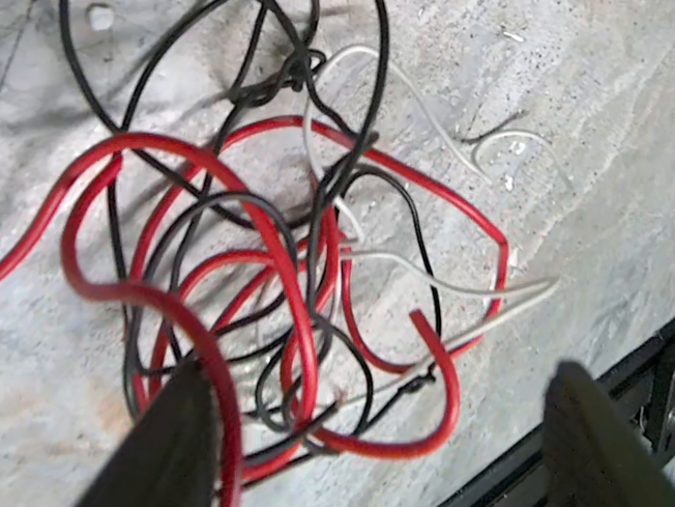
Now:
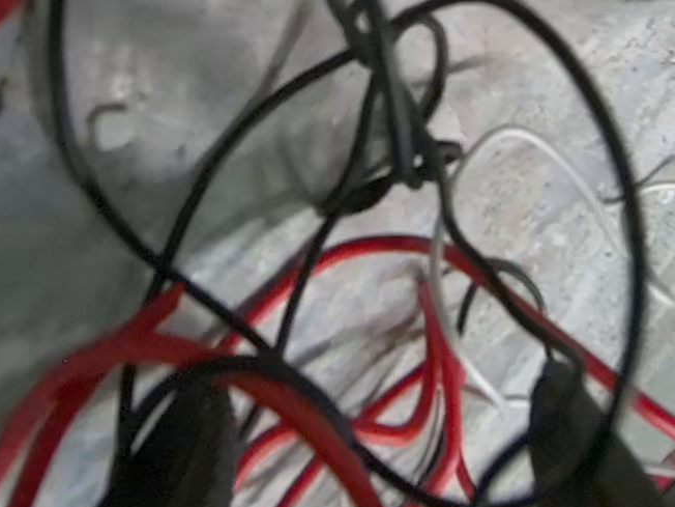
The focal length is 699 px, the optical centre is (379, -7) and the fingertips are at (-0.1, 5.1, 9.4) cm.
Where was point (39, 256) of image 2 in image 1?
[53, 97]
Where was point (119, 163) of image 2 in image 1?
[103, 42]
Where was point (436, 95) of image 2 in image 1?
[312, 30]
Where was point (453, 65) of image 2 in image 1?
[324, 11]
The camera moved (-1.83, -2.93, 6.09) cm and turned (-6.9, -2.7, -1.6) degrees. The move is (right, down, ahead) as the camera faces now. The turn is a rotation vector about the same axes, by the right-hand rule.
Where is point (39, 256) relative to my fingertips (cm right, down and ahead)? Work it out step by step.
Same point in image 1: (53, 97)
Lens distortion: small
Corrected for the turn = (53, 97) rotated by (6.9, 2.7, 1.6) degrees = (94, 2)
Disparity in y = 2 - 256 = -254 px
Pixels from centre = 2 - (-7) = 9 px
Depth = (focal length * move down - pixels from centre * move ahead) / disparity = (699 * (-2.93) - 9 * 6.09) / (-254) = (-2048.07 - 54.81) / (-254) = -2102.88 / (-254) = 8.3 cm
Right of the camera: about -4.0 cm
Down from the camera: about 2.9 cm
From the fingertips = (right, down, depth) - fingertips = (-4.0, 2.9, 8.3) - (-0.1, 5.1, 9.4) = (-3.9, -2.2, -1.1) cm
Between the fingers? no
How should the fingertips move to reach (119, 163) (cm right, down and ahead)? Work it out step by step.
Same point in image 1: (103, 42)
Lens distortion: small
Corrected for the turn = (103, 42) rotated by (6.9, 2.7, 1.6) degrees = (140, -50)
Disparity in y = -50 - 163 = -213 px
Pixels from centre = -50 - (-7) = -43 px
Depth = (focal length * move down - pixels from centre * move ahead) / disparity = (699 * (-2.93) - (-43) * 6.09) / (-213) = (-2048.07 - (-261.87)) / (-213) = -1786.2 / (-213) = 8.4 cm
Right of the camera = (x - centre x) * depth / focal length = (119 - 379) * 8.4 / 699 = -3.1 cm
Down from the camera = (y - centre y) * depth / focal length = (163 - (-7)) * 8.4 / 699 = 2.0 cm
From the fingertips = (right, down, depth) - fingertips = (-3.1, 2.0, 8.4) - (-0.1, 5.1, 9.4) = (-3.0, -3.1, -1.0) cm
Between the fingers? no
